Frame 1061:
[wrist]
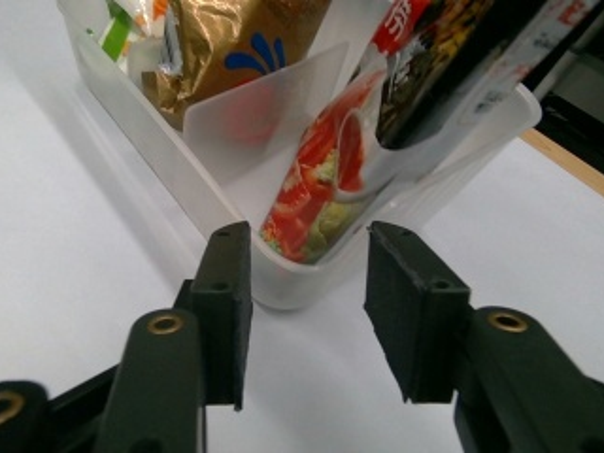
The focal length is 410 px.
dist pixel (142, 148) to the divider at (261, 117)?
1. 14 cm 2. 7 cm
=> 2.
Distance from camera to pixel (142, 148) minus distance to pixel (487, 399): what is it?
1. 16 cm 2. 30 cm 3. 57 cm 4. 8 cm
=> 1.
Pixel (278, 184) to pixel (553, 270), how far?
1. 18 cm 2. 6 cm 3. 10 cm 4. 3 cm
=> 1.
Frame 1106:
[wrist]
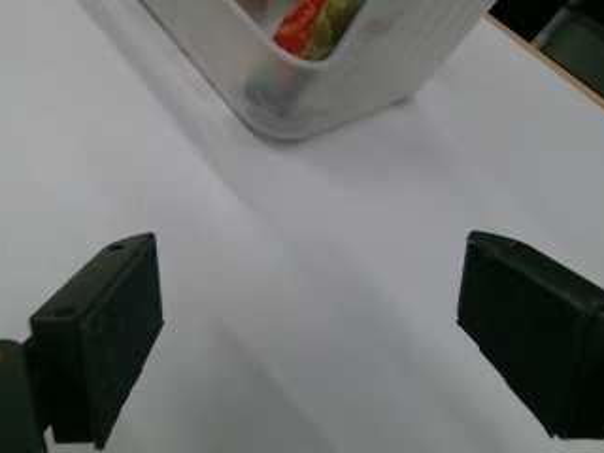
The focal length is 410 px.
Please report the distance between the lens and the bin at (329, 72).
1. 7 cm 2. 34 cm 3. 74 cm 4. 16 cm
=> 4.
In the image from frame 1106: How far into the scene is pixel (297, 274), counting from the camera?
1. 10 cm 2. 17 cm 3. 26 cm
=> 2.
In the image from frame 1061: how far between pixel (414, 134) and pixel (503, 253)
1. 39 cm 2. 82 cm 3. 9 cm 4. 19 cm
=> 4.
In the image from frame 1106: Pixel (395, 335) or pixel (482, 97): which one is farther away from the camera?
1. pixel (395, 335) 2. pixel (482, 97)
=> 2.
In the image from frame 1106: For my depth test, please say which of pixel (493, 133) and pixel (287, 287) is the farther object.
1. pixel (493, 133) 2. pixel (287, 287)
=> 1.
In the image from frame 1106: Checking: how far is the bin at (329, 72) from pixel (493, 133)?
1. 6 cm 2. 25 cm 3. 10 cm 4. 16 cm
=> 4.
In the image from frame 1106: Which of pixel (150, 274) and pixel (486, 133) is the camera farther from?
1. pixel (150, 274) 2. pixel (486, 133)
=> 2.
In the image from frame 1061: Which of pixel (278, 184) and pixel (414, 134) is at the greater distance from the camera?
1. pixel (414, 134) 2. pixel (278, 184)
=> 2.
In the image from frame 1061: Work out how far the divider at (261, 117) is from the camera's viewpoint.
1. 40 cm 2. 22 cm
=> 2.
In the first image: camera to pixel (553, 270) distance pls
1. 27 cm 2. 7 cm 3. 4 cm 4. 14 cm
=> 1.
